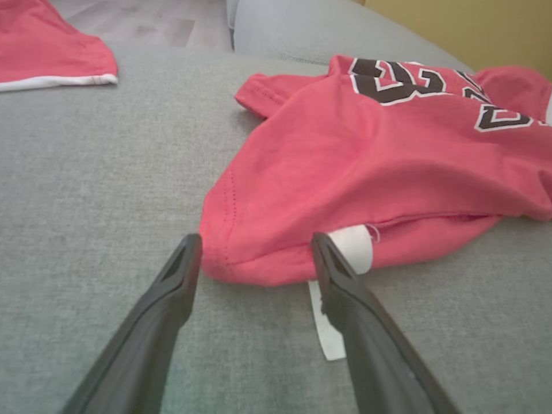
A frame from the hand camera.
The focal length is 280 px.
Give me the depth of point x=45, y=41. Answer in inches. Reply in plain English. Along the camera's viewing axis, point x=45, y=41 is 9.1 inches out.
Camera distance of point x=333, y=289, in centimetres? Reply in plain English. From the viewpoint of this photo, point x=333, y=289 is 8.2 centimetres away.
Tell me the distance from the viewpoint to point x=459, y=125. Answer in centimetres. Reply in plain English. Looking through the camera, point x=459, y=125 is about 21.8 centimetres away.
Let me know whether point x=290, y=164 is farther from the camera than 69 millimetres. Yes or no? yes
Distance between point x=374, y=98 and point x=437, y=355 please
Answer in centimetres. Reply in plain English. The direct distance between point x=374, y=98 and point x=437, y=355 works out to 18.3 centimetres.
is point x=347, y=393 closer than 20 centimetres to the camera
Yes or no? yes
